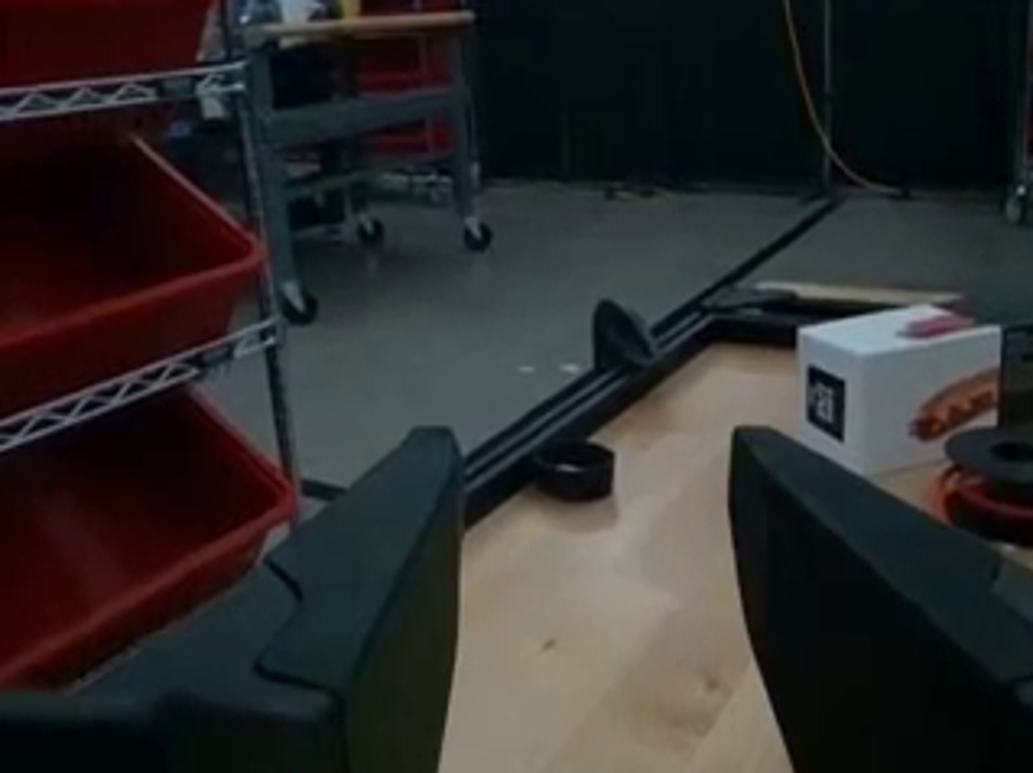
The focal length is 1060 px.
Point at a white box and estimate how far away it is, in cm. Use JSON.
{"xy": [901, 391], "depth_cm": 55.8}
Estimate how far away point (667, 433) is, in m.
0.648
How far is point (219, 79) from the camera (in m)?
1.248
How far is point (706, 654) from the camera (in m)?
0.424
